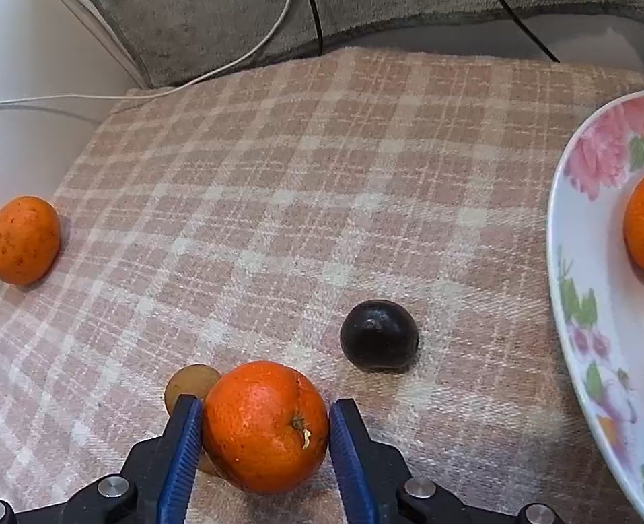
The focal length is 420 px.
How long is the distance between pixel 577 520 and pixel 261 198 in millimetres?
204

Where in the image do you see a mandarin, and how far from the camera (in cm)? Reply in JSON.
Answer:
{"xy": [265, 428], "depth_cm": 10.6}

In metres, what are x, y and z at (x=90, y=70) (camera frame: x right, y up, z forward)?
(-0.219, 0.198, 0.333)

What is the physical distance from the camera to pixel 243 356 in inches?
6.71

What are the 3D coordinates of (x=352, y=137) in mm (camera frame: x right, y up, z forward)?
(18, 68, 218)

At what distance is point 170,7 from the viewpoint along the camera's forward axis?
28.6 centimetres

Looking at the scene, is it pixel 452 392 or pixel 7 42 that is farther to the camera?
pixel 7 42

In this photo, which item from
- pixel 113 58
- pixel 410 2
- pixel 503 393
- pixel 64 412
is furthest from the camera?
pixel 113 58

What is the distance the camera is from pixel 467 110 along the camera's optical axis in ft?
0.657

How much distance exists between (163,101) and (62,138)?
10.8 centimetres

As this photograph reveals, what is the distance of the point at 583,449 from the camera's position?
0.349 ft

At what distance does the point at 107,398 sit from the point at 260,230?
11.7 centimetres

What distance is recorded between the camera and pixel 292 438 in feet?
0.350

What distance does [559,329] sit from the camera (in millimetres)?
99

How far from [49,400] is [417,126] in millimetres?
259

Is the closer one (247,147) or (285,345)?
(285,345)

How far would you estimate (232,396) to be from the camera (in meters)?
0.113

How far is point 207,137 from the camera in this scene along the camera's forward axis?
0.270m
